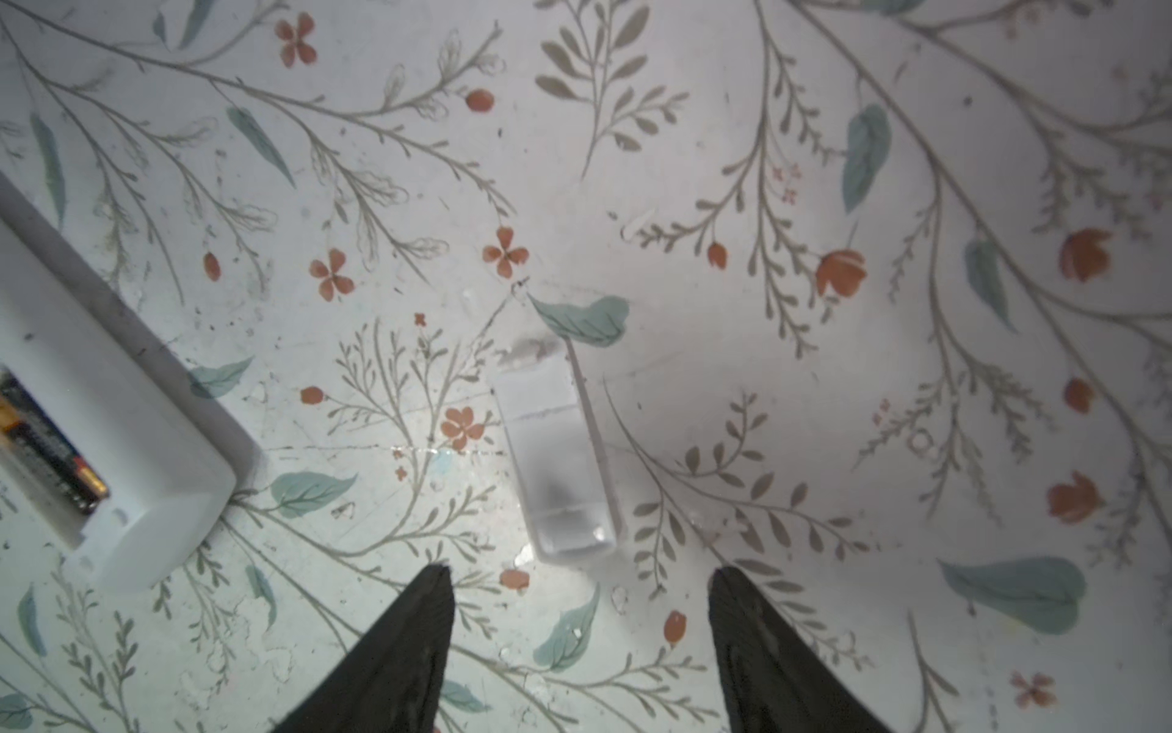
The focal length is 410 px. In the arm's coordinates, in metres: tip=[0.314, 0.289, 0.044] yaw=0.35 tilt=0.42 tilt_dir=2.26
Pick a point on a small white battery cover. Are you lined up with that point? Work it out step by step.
Small white battery cover: at (555, 444)
Going straight down, the gripper lands at: (590, 532)
Offset right in the image ≈ -0.010 m
Offset up in the image ≈ 0.025 m
Image right, in the arm's axes = (cos(yaw), sin(yaw)) = (cos(0.35), sin(0.35)) = (0.939, 0.343)
Image up, in the arm's axes = (-sin(yaw), cos(yaw)) = (-0.343, 0.939)
Move = offset right × image right + offset up × image up = -0.010 × (0.939, 0.343) + 0.025 × (-0.343, 0.939) = (-0.018, 0.020) m
Target = tip + move = (0.314, 0.289) + (-0.018, 0.020) = (0.296, 0.309) m
Length of the move = √((-0.018)² + 0.020²) = 0.027 m
Lined up (within 0.02 m)? 0.027 ≥ 0.02, so no
